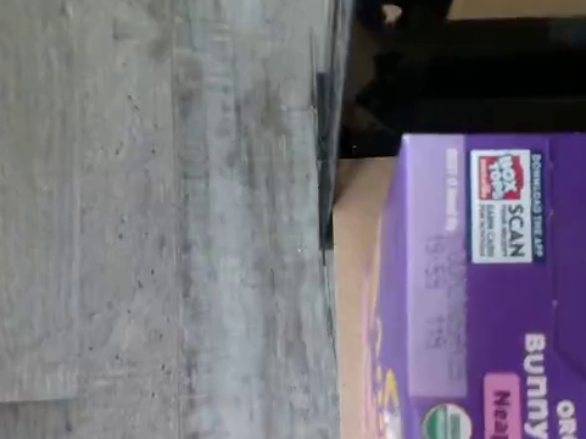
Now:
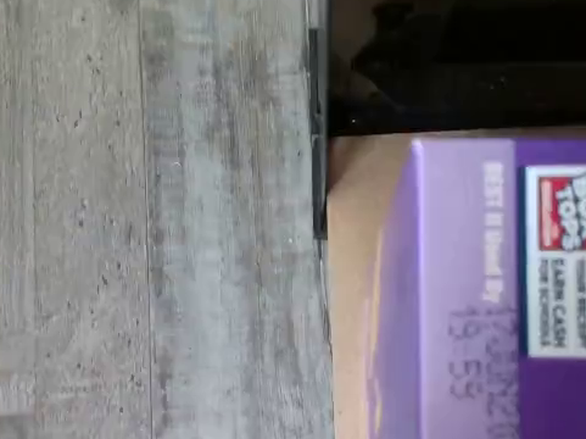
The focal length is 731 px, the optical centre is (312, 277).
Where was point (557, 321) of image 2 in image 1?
[489, 241]
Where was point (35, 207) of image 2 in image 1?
[81, 222]
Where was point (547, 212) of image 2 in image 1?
[483, 177]
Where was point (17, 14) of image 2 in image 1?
[68, 58]
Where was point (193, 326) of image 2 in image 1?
[215, 323]
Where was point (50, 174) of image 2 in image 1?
[94, 194]
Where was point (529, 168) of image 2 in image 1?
[473, 152]
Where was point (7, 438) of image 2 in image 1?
[54, 419]
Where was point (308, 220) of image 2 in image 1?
[314, 232]
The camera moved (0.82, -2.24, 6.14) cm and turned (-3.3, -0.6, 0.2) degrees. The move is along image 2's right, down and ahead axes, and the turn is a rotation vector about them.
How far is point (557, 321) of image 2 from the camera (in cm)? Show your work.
Same point in image 1: (489, 241)
Lens distortion: small
Without the rotation = (489, 241) rotated by (3.3, 0.6, -0.2) degrees = (498, 198)
Shift in y = 198 - 321 = -123 px
Pixels from centre = 198 - 277 = -79 px
Depth = (focal length * move down - pixels from centre * move ahead) / shift = (731 * (-2.24) - (-79) * 6.14) / (-123) = (-1637.44 - (-485.06)) / (-123) = -1152.38 / (-123) = 9.4 cm
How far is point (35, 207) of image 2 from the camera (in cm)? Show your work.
Same point in image 1: (81, 222)
Lens distortion: small
Without the rotation = (81, 222) rotated by (3.3, 0.6, -0.2) degrees = (88, 180)
Shift in x = 88 - 35 = 53 px
Pixels from centre = 88 - 312 = -224 px
Depth = (focal length * move right - pixels from centre * move ahead) / shift = (731 * 0.82 - (-224) * 6.14) / 53 = (599.42 - (-1375.36)) / 53 = 1974.78 / 53 = 37.3 cm
